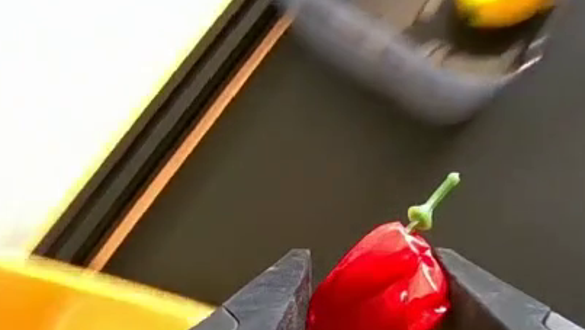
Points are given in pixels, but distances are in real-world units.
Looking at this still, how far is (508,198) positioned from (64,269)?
244 mm

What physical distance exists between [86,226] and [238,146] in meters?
0.09

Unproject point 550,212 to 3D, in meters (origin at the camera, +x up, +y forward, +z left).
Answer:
(-0.025, 0.234, -0.135)

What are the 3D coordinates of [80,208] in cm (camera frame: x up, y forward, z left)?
(-2.4, 26.7, 11.6)

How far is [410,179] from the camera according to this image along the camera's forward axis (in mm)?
251

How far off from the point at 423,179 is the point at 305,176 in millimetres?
64

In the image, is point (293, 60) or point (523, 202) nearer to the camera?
point (523, 202)

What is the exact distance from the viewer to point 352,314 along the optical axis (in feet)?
0.30

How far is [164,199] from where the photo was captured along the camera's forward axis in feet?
0.89

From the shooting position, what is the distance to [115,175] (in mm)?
267

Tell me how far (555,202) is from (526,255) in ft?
0.10

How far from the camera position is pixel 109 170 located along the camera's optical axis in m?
0.27

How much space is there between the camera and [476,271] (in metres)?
0.09

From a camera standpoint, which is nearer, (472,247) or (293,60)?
(472,247)

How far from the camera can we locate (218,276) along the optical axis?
0.842ft

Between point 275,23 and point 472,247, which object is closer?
point 472,247

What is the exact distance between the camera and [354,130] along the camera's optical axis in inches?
10.34

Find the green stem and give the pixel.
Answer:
[433, 202]
